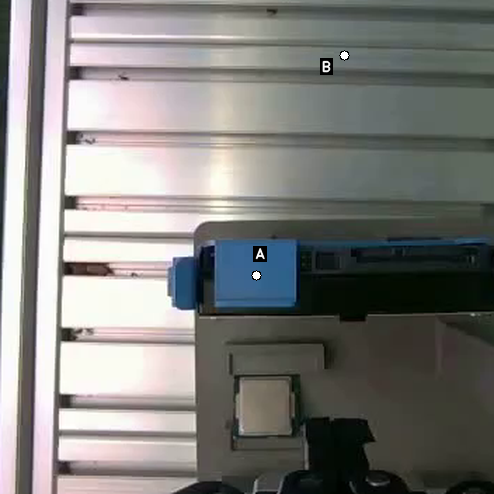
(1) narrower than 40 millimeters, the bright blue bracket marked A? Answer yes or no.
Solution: yes
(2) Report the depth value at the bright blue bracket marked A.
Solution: 176 millimeters
